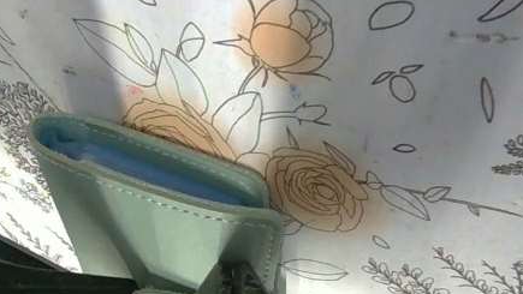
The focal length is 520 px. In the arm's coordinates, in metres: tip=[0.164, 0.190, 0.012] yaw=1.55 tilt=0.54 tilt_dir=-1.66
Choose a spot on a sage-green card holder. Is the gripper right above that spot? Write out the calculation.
Sage-green card holder: pixel (152, 232)
Going straight down, the gripper lands at: (253, 245)
Gap right in the picture ≈ -0.024 m
Gap up in the picture ≈ 0.009 m
Picture right, in the arm's axes = (cos(yaw), sin(yaw)) = (cos(1.55), sin(1.55)) = (0.021, 1.000)
Picture up, in the arm's axes = (-sin(yaw), cos(yaw)) = (-1.000, 0.021)
Move = gap right × picture right + gap up × picture up = -0.024 × (0.021, 1.000) + 0.009 × (-1.000, 0.021) = (-0.010, -0.024) m
New position = tip + move = (0.164, 0.190) + (-0.010, -0.024) = (0.154, 0.166) m
Distance to move = √((-0.010)² + (-0.024)²) = 0.026 m
Lined up (within 0.02 m)? 0.026 ≥ 0.02, so no
